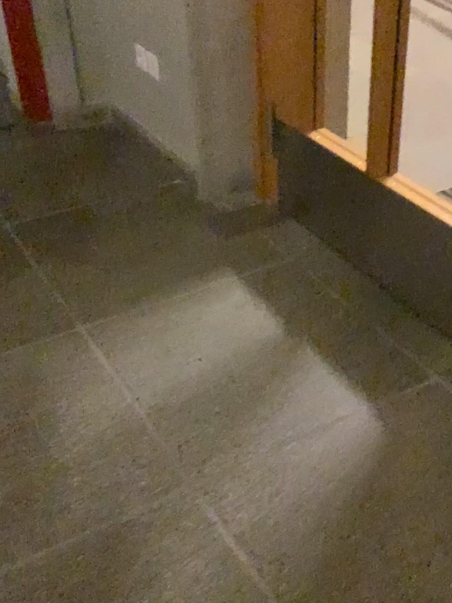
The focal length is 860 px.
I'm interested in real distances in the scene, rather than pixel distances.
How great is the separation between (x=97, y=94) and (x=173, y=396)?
1898 mm

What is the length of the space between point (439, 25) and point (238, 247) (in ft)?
6.81

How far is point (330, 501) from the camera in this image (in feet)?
5.87

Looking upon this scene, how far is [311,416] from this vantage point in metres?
2.01

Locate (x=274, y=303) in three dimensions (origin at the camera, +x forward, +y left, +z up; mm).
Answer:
(2415, -137, -6)

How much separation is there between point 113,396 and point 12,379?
272 mm

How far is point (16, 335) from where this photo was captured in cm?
235

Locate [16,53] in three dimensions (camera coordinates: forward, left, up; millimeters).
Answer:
(3406, 807, 958)

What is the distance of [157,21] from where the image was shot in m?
2.88

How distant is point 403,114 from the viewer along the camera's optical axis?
3654 millimetres

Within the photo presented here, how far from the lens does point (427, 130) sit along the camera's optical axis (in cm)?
352

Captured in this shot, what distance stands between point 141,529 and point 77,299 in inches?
35.3

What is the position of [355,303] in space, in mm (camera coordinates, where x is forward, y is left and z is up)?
(2390, -361, -6)

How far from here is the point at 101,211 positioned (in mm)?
2932

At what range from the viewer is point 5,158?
3.32m

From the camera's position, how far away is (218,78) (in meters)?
2.77
